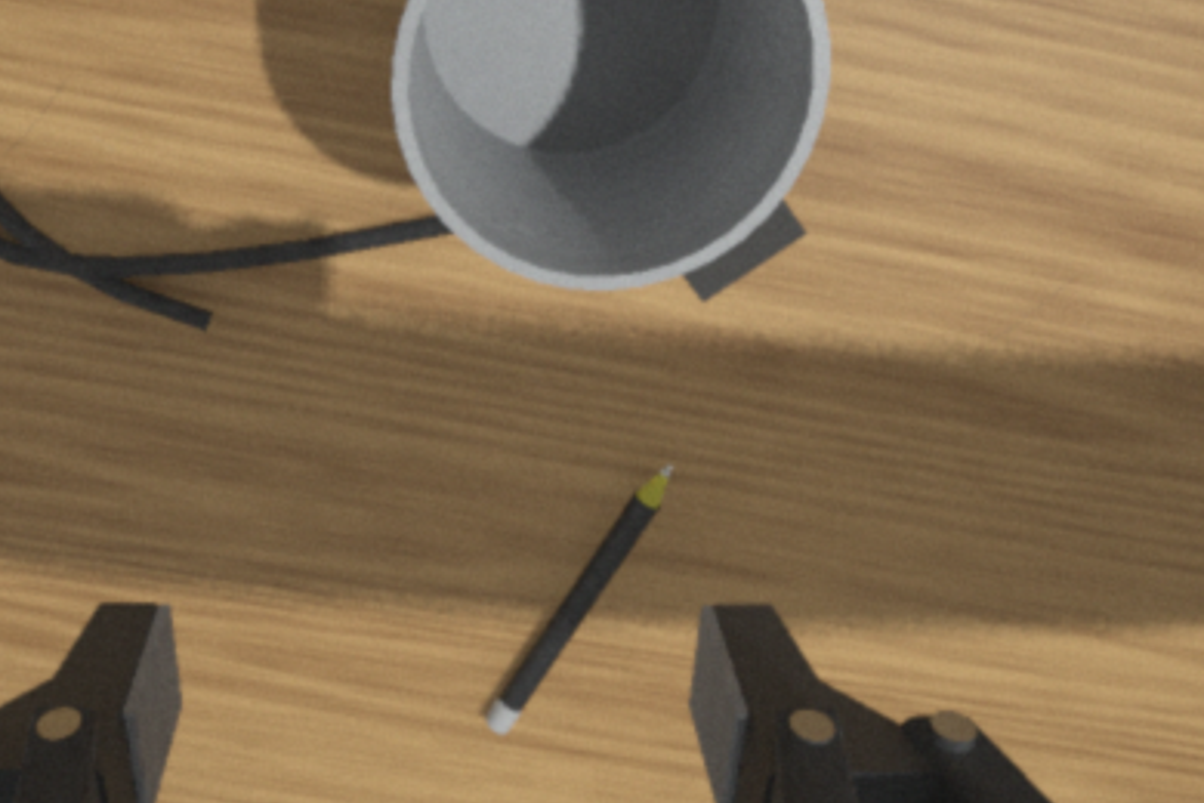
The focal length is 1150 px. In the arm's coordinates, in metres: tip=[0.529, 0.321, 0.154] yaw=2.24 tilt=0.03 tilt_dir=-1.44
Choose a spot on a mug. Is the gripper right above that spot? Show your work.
Mug: at (597, 50)
Where the gripper would land: (452, 185)
Offset right in the image ~ 0.038 m
Offset up in the image ~ 0.039 m
Image right, in the arm's axes = (cos(yaw), sin(yaw)) = (cos(2.24), sin(2.24)) = (-0.620, 0.784)
Image up, in the arm's axes = (-sin(yaw), cos(yaw)) = (-0.784, -0.620)
Move = offset right * image right + offset up * image up = 0.038 * (-0.620, 0.784) + 0.039 * (-0.784, -0.620) = (-0.054, 0.006) m
Target = tip + move = (0.529, 0.321) + (-0.054, 0.006) = (0.475, 0.327) m
Length of the move = sqrt((-0.054)**2 + 0.006**2) = 0.054 m
Lined up (within 0.02 m)? 0.054 >= 0.02, so no
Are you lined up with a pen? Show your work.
Pen: at (578, 603)
Where the gripper would land: (452, 185)
Offset right in the image ~ 0.043 m
Offset up in the image ~ -0.141 m
Image right, in the arm's axes = (cos(yaw), sin(yaw)) = (cos(2.24), sin(2.24)) = (-0.620, 0.784)
Image up, in the arm's axes = (-sin(yaw), cos(yaw)) = (-0.784, -0.620)
Move = offset right * image right + offset up * image up = 0.043 * (-0.620, 0.784) + (-0.141) * (-0.784, -0.620) = (0.084, 0.121) m
Target = tip + move = (0.529, 0.321) + (0.084, 0.121) = (0.613, 0.442) m
Length of the move = sqrt(0.084**2 + 0.121**2) = 0.147 m
Lined up (within 0.02 m)? 0.147 >= 0.02, so no
